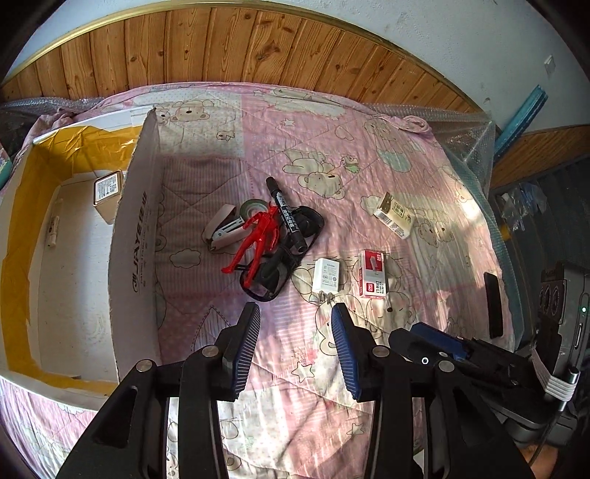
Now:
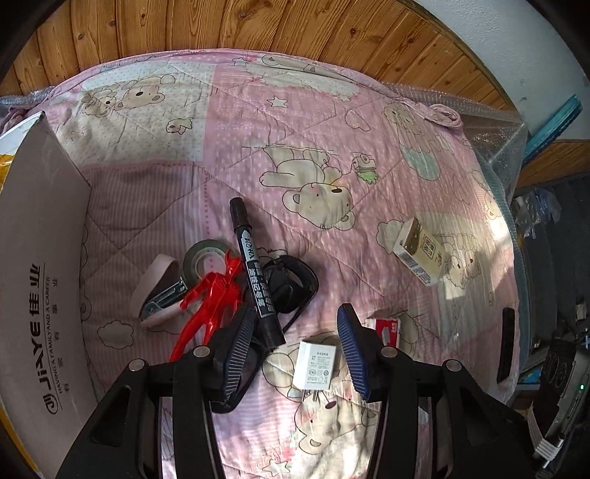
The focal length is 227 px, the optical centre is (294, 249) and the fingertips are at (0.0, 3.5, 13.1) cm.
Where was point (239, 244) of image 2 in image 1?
[275, 200]
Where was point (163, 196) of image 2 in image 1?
[222, 175]
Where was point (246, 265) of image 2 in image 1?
[280, 209]
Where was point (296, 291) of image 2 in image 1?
[311, 224]
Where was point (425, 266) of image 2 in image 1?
[398, 221]
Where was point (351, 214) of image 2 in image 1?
[342, 190]
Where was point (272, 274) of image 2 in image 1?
[296, 216]
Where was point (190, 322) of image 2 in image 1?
[244, 241]
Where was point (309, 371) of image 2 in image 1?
[322, 276]
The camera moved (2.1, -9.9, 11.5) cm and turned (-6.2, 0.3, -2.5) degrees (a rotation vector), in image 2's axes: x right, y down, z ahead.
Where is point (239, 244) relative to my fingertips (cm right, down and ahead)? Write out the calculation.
Same point in image 1: (275, 200)
Lens distortion: small
Corrected for the turn = (275, 200) rotated by (6.2, -0.3, 2.5) degrees = (276, 173)
Parallax in y = 173 - 244 = -71 px
Pixels from centre = 173 - 249 = -76 px
Depth = (focal length * move down - pixels from centre * move ahead) / parallax = (227 * (-9.9) - (-76) * 11.5) / (-71) = (-2247.3 - (-874)) / (-71) = -1373.3 / (-71) = 19.3 cm
Right of the camera = (x - centre x) * depth / focal length = (239 - 294) * 19.3 / 227 = -4.7 cm
Down from the camera = (y - centre y) * depth / focal length = (244 - 249) * 19.3 / 227 = -0.4 cm
From the fingertips = (right, down, depth) - fingertips = (-4.7, -0.4, 19.3) - (0.0, 3.5, 13.1) = (-4.7, -3.9, 6.2) cm
Is that point where the fingertips would close? no
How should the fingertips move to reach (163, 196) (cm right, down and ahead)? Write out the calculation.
Same point in image 1: (222, 175)
Lens distortion: too large to triangulate
Estimated depth ~ 18.9 cm
Right of the camera ~ -12.7 cm
Down from the camera ~ -5.2 cm
From the fingertips = (right, down, depth) - fingertips = (-12.7, -5.2, 18.9) - (0.0, 3.5, 13.1) = (-12.7, -8.7, 5.8) cm
Is that point where the fingertips would close? no
